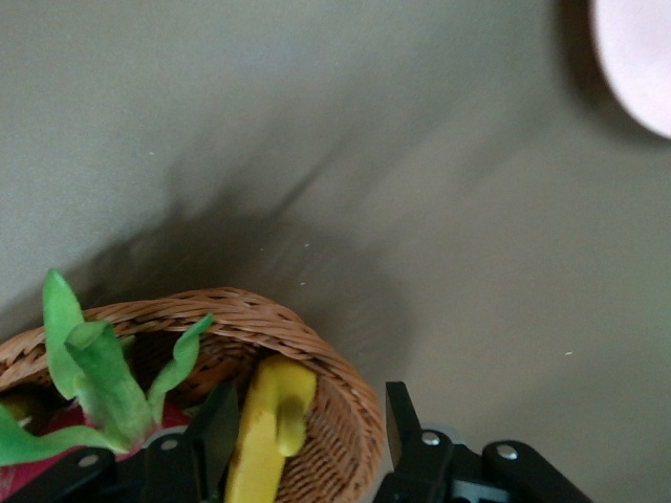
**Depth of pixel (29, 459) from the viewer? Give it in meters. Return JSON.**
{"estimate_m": 0.148}

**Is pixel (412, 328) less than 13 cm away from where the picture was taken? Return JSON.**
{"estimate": false}

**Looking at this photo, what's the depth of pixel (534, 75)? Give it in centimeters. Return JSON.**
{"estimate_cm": 23.3}

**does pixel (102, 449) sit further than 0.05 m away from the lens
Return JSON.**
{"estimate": true}

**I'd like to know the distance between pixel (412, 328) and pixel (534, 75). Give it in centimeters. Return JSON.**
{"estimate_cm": 18.6}

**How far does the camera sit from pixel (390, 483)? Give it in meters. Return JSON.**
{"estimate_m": 0.088}

